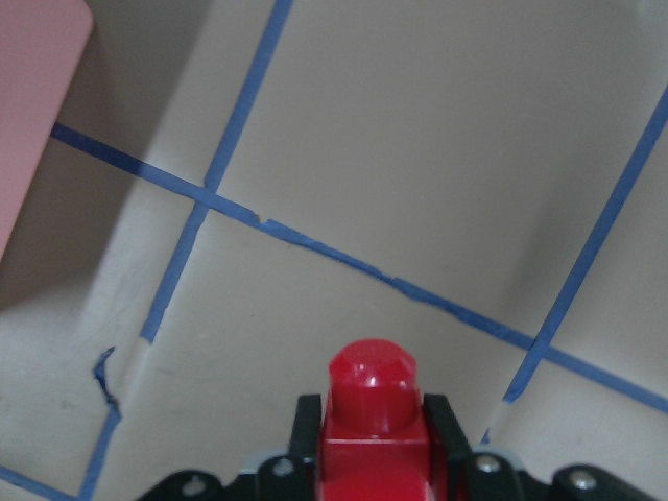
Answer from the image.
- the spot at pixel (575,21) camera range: 11.1 in.
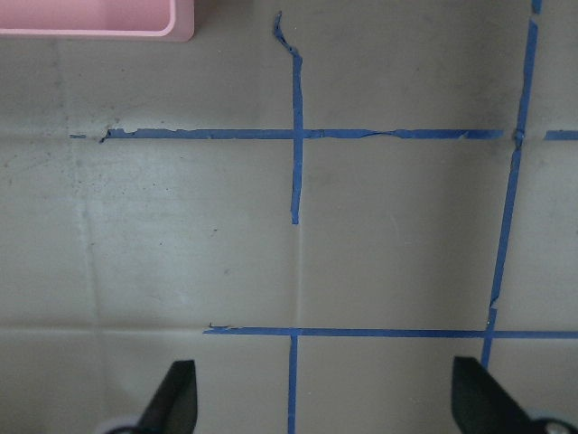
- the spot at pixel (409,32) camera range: 16.8 in.
